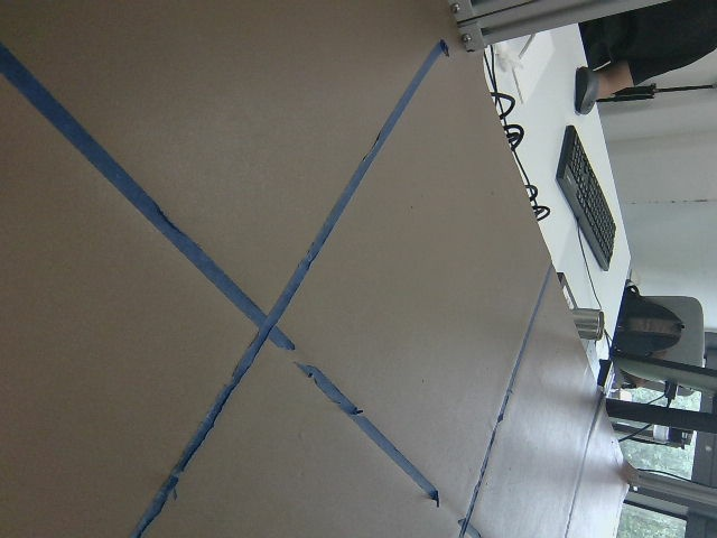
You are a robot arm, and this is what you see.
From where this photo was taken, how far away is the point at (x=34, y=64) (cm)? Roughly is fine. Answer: 24 cm
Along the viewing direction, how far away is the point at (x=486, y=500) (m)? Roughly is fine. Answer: 0.64 m
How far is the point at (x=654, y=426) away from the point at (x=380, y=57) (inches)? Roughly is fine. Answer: 45 in
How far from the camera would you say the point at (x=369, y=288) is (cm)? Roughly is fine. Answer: 44 cm
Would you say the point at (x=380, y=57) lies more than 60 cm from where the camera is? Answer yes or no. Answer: No
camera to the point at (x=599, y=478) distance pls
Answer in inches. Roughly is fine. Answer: 42 in
